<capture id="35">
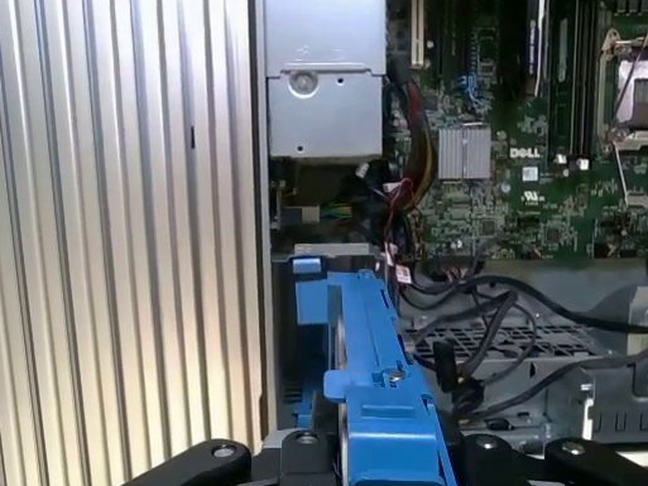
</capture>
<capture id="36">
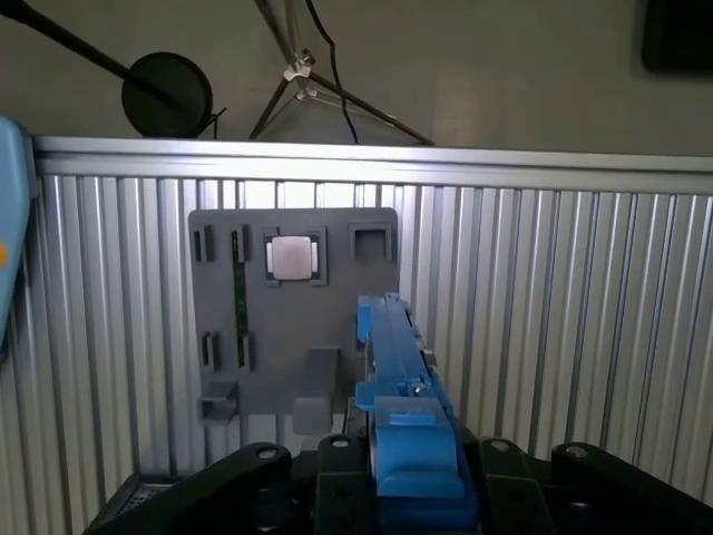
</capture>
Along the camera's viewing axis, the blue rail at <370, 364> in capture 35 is 5.5 in out.
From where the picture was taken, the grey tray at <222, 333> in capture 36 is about 17.4 in away.
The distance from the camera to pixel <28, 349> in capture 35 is 18.9 in.
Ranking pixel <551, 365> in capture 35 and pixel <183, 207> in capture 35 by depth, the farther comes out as pixel <183, 207> in capture 35.
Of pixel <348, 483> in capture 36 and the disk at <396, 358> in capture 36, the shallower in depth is pixel <348, 483> in capture 36.
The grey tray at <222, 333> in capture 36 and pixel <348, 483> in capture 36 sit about 14.6 in from each other.
